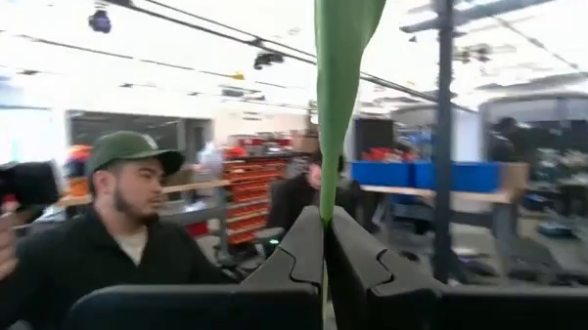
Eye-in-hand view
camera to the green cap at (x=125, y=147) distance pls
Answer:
Approximately 71 centimeters.
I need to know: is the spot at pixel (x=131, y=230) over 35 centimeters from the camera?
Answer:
Yes.
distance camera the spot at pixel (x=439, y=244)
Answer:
Approximately 76 centimeters.
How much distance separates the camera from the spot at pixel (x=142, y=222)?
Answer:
Approximately 76 centimeters.
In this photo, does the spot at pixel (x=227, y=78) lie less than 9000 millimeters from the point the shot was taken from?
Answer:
Yes.
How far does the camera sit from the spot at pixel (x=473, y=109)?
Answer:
Approximately 417 centimeters.
